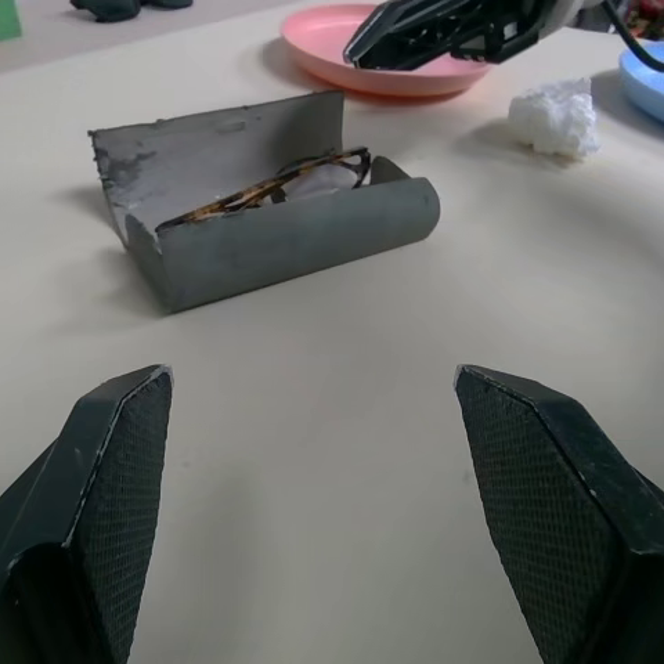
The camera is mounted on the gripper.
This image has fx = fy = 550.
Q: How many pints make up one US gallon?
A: One US gallon is made up of 8 US pints.
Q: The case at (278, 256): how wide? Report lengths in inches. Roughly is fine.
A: 6
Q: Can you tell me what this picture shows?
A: A robot gripper's view of a pale tabletop with an open grey case holding tortoiseshell glasses, a pink plate, a crumpled white item and another gripper in the background.
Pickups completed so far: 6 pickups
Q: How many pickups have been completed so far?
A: So far, 6 pickups have been completed.
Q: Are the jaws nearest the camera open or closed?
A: The jaws nearest the camera are open.
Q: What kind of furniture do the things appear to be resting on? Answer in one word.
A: Table
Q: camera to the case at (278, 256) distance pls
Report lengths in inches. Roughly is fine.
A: 10
